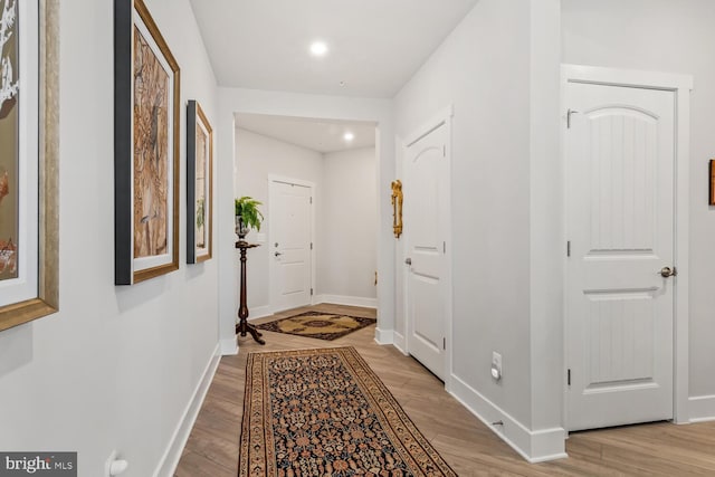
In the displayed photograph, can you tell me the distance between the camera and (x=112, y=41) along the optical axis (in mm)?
1264

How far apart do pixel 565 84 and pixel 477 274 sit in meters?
1.20

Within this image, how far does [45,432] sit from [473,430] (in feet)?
6.82

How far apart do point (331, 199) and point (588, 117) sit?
4936mm

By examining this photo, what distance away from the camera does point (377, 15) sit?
266 cm

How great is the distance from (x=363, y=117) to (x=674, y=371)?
10.8 feet

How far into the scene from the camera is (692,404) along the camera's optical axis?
2.39m

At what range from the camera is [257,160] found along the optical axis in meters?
5.67

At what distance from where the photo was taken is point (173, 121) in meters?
1.92

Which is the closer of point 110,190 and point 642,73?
point 110,190

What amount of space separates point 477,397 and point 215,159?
295cm

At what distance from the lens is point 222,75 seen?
3.62 m

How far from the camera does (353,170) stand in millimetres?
6609

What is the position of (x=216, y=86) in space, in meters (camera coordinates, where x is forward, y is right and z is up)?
(3.77, -1.34, 1.44)

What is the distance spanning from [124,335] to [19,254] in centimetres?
68

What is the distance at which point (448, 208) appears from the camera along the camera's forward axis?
2.95m

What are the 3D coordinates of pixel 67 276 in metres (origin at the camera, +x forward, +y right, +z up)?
(0.97, -0.71, -0.09)

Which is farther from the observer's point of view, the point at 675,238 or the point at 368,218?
the point at 368,218

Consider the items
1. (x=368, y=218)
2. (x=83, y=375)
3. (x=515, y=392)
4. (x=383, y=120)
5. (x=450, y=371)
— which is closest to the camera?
(x=83, y=375)

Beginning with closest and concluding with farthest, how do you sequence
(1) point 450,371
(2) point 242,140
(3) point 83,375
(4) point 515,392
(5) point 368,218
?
1. (3) point 83,375
2. (4) point 515,392
3. (1) point 450,371
4. (2) point 242,140
5. (5) point 368,218

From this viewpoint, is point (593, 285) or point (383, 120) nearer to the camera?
point (593, 285)

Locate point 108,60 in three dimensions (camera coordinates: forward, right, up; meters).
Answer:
(1.24, -0.77, 0.55)

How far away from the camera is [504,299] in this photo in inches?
89.0
